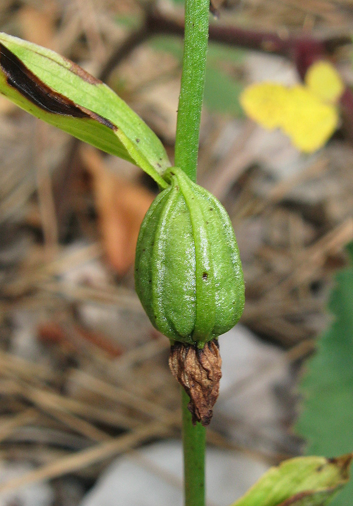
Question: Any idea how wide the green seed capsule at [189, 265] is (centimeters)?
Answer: 0.7

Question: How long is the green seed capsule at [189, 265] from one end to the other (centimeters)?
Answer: 1.2

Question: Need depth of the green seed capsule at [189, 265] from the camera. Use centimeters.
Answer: 5.5

